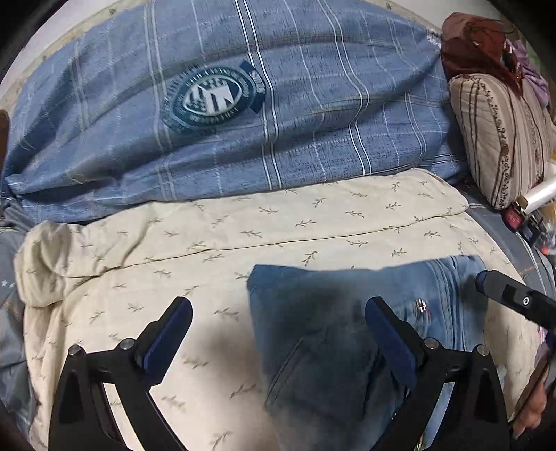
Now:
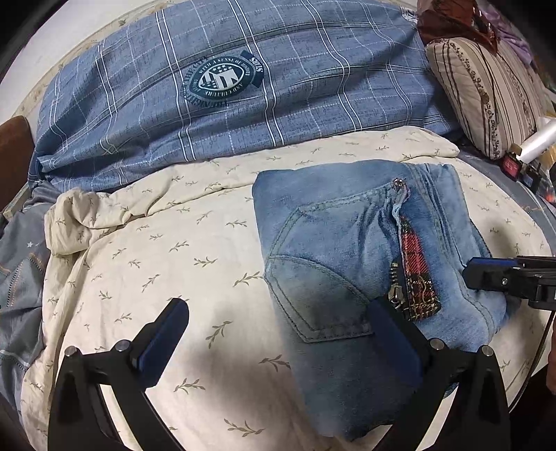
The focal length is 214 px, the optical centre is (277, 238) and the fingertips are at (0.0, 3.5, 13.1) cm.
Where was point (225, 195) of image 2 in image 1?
[211, 262]
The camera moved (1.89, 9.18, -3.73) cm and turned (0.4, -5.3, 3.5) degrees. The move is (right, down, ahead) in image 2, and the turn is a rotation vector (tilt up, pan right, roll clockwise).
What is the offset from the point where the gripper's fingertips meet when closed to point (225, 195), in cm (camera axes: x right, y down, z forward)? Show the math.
Match in image 1: (211, 262)
Lens distortion: small
Corrected for the turn = (211, 262) rotated by (-0.4, 5.3, -3.5) degrees = (234, 266)
Parallax in y = 266 − 195 = 71 px
Pixels from centre = 266 − 238 = 28 px
Depth = (focal length × move down − pixels from centre × move ahead) ÷ parallax = (214 × 9.18 − 28 × (-3.73)) ÷ 71 = (1964.52 − (-104.44)) ÷ 71 = 2068.96 ÷ 71 = 29.1 cm
Right of the camera ≈ -7.3 cm
Down from the camera ≈ -6.1 cm
From the fingertips = (right, down, depth) − fingertips = (-7.3, -6.1, 29.1) − (0.0, 3.5, 13.1) = (-7.3, -9.6, 16.0) cm
Between the fingers? no
